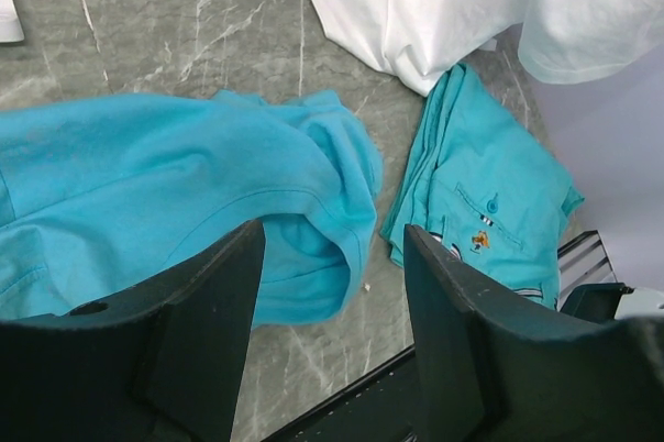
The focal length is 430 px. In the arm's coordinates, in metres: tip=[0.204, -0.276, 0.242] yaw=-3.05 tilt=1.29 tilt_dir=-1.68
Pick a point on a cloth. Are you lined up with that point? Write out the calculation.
Cloth: at (123, 184)
Going straight down, the gripper lands at: (168, 283)
Error right in the picture ~ -0.049 m
Error up in the picture ~ 0.056 m
Picture right, in the arm's axes = (cos(yaw), sin(yaw)) = (cos(-3.05), sin(-3.05)) = (-0.996, -0.091)
Picture up, in the arm's axes = (-sin(yaw), cos(yaw)) = (0.091, -0.996)
Move = error right * picture right + error up * picture up = -0.049 * (-0.996, -0.091) + 0.056 * (0.091, -0.996) = (0.054, -0.051) m
Target = tip + move = (0.204, -0.276) + (0.054, -0.051) = (0.258, -0.327) m
Distance to move = sqrt(0.054**2 + (-0.051)**2) = 0.074 m
Lined up (within 0.02 m)? 0.074 >= 0.02, so no
